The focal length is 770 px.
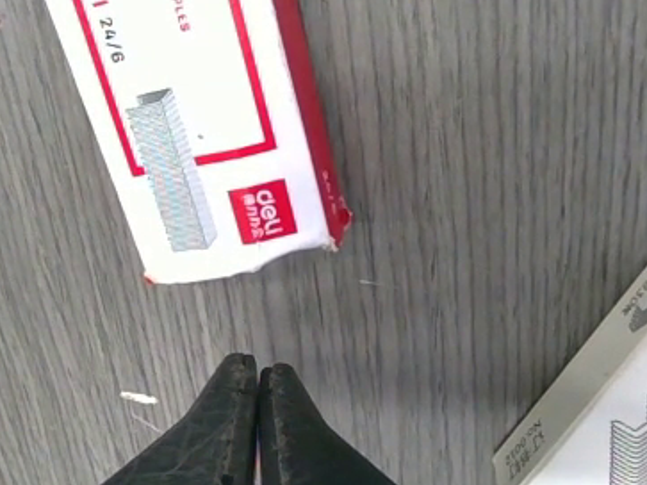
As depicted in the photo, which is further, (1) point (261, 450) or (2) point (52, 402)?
(2) point (52, 402)

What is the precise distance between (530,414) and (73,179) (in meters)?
0.103

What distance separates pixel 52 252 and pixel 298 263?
0.053 metres

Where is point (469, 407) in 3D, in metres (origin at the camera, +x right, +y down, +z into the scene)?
(0.030, 0.034, 0.161)

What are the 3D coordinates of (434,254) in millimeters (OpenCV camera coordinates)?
(21, 2, 148)

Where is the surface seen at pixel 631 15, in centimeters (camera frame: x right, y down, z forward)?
(4.9, -3.6, 12.7)

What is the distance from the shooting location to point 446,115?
0.451 feet

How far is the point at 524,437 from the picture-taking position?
0.509ft

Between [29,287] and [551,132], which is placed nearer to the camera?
[551,132]

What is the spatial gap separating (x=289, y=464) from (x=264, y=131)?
56 mm

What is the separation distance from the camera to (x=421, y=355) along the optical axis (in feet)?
0.517

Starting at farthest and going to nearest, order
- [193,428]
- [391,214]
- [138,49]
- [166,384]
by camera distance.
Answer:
[166,384] → [391,214] → [138,49] → [193,428]

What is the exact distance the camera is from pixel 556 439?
0.471 ft

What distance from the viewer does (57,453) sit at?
0.601 feet

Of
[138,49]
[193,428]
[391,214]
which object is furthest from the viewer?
[391,214]

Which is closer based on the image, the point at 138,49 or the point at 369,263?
the point at 138,49

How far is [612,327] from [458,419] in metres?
0.038

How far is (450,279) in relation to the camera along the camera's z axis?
15.0 cm

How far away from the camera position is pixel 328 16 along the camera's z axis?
13.3 cm

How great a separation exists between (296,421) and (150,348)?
70 millimetres

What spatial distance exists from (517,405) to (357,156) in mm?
62

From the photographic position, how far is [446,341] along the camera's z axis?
156 mm

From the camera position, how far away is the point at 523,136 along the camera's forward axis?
0.137 metres
